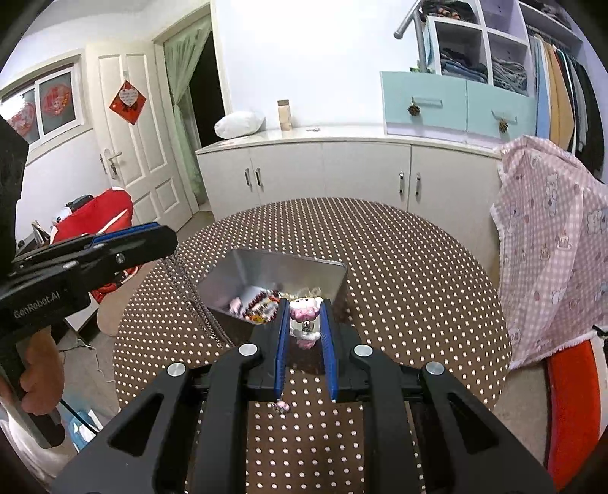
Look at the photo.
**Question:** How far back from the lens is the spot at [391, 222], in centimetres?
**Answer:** 40.8 cm or so.

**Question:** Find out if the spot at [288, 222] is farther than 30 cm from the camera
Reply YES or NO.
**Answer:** YES

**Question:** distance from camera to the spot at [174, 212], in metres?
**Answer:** Looks like 2.006 m.

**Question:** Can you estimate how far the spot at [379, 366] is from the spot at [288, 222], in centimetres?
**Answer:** Around 40.3 cm.

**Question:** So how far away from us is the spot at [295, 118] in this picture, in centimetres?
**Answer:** The depth is 133.8 cm.

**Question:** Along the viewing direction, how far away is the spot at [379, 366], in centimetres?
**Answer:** Somewhere near 6.7 cm.

